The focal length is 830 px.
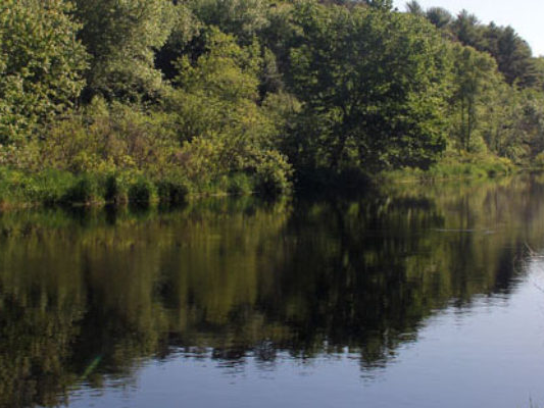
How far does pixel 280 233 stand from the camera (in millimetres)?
26218

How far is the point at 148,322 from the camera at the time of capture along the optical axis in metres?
12.7

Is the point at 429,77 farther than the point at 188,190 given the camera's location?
Yes

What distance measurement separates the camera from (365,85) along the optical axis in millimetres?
52657

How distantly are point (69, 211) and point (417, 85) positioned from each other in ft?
95.5

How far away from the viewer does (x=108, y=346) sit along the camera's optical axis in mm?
11137

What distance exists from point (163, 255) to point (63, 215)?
11.3m

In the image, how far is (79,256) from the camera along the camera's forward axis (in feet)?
64.9

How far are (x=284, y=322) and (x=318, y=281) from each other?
164 inches

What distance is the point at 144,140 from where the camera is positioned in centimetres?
3879

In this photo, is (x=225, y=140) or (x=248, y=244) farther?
(x=225, y=140)

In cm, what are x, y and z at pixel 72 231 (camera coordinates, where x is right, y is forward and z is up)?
(-615, 2525, -84)

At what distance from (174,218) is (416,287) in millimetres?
14853

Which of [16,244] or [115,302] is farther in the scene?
[16,244]

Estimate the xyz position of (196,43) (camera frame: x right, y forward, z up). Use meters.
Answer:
(-6.29, 68.78, 13.40)

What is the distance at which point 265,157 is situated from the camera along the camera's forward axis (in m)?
46.6

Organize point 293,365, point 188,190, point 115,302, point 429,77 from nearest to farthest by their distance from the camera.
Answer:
1. point 293,365
2. point 115,302
3. point 188,190
4. point 429,77

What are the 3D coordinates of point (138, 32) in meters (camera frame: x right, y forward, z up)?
(-8.22, 50.50, 10.59)

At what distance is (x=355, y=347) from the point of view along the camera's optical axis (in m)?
11.7

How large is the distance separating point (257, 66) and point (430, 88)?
1224cm

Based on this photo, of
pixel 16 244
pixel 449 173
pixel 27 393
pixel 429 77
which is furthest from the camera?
pixel 449 173

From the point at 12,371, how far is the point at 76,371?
2.52ft

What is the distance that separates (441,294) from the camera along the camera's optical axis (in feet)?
52.7
